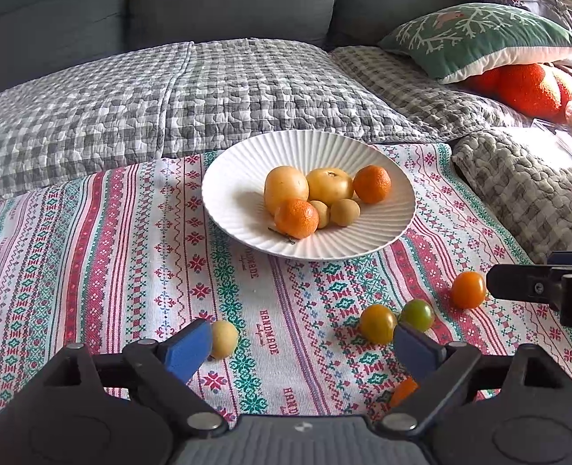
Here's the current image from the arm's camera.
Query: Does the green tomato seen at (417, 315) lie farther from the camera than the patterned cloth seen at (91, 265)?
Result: no
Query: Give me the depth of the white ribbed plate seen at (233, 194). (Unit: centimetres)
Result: Approximately 32.8 centimetres.
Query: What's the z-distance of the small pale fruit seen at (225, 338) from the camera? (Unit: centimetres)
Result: Maybe 22.6 centimetres.
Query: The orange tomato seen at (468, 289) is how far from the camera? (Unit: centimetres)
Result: The camera is 25.3 centimetres from the orange tomato seen at (468, 289).
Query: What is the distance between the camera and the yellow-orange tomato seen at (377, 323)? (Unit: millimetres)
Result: 234 millimetres from the camera.
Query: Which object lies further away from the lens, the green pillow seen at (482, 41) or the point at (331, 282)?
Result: It's the green pillow seen at (482, 41).
